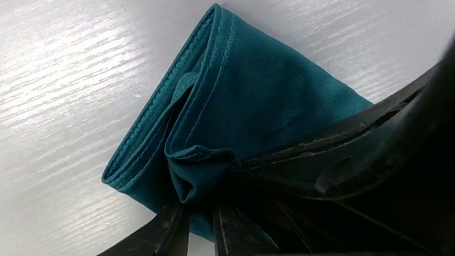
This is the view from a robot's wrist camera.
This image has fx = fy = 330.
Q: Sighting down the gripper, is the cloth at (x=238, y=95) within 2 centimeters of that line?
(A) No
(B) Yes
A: A
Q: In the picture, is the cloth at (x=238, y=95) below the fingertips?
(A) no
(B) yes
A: A
